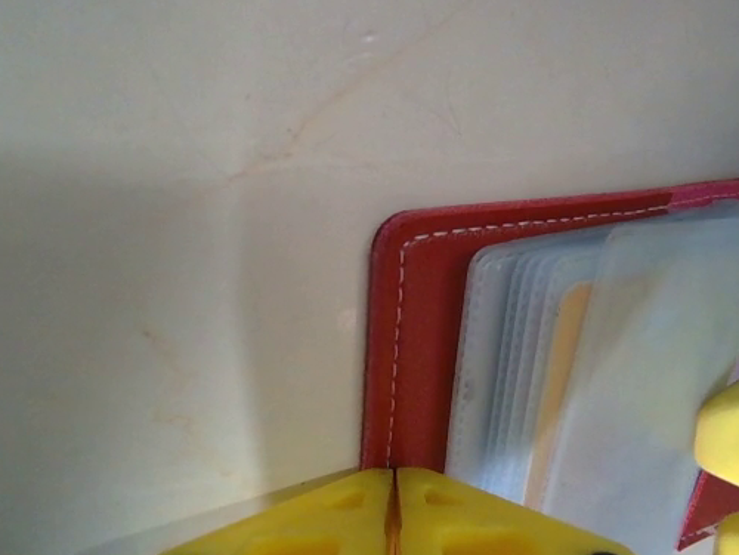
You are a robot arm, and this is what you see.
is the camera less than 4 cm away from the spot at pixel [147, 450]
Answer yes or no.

No.

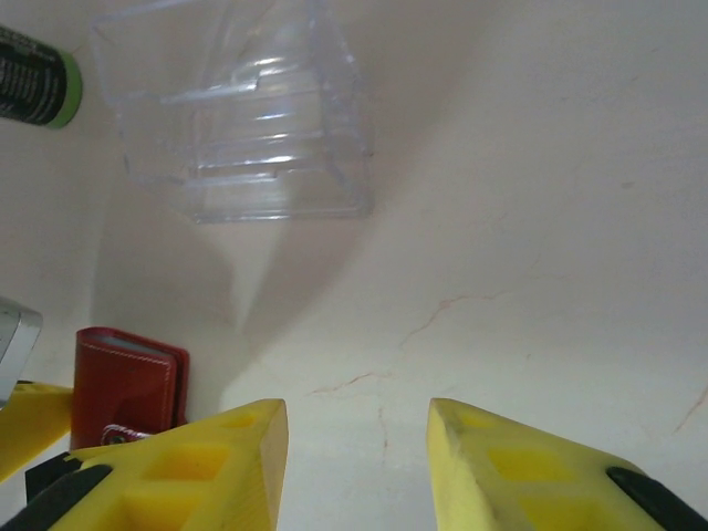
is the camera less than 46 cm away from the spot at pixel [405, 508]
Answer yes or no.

Yes.

